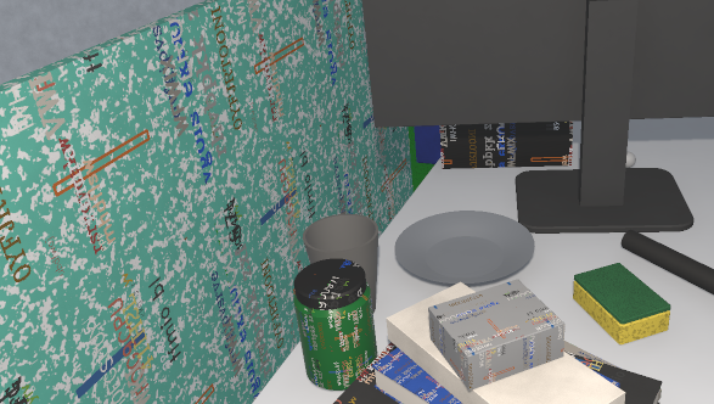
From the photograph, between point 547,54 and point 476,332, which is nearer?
point 476,332

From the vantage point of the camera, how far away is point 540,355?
57.6 cm

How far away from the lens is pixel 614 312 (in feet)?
2.349

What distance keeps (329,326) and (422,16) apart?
0.426 m

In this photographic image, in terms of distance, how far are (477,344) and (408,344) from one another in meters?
0.096

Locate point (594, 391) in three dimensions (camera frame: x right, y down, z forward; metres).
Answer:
(0.181, 0.145, 0.549)

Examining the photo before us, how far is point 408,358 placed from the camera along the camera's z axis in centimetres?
64.7

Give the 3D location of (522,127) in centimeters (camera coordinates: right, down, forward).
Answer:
(24.5, -11.1, 106.9)

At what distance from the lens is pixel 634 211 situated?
92.9cm

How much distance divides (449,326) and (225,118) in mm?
556

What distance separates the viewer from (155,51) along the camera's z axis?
0.882m

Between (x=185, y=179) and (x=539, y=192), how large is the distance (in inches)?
18.76

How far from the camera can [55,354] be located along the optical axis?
79.3 cm

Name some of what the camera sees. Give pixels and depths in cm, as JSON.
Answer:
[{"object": "plate", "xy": [464, 247], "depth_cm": 90.7}, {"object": "box", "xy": [495, 334], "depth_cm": 56.8}, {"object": "monitor", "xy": [614, 32], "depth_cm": 84.2}]

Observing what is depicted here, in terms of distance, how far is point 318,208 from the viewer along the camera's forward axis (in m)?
1.310

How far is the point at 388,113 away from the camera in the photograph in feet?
3.167
